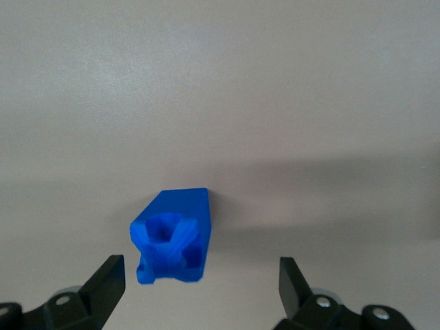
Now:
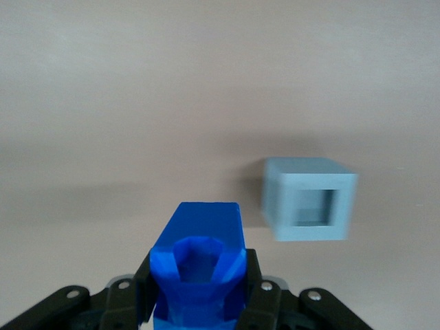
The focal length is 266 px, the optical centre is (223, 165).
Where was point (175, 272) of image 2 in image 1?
moved
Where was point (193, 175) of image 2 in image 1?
[386, 154]
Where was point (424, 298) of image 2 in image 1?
out of view
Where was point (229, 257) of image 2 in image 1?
moved
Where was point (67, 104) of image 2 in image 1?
[204, 50]
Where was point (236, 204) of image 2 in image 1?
moved
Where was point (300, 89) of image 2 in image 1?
out of view
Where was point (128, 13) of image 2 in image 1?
out of view
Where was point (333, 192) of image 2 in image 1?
out of view
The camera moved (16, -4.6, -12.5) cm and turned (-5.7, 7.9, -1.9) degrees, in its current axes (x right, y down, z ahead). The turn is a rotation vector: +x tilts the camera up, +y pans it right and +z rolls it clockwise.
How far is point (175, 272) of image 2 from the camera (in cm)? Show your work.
Match in image 1: it moved, so can't triangulate
Depth by eye ~ 12.4 cm
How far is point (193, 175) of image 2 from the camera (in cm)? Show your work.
Match in image 1: (386, 154)
Lens distortion: small
Without the rotation = (386, 154) rotated by (5.7, -7.9, 1.9) degrees = (341, 133)
Shift in x = 341 - 193 = 148 px
Pixels from centre = 341 - 223 = 118 px
Depth = (focal length * move right - pixels from centre * move ahead) / shift = (266 * 16 - 118 * (-12.5)) / 148 = (4256 - (-1475)) / 148 = 5731 / 148 = 38.7 cm
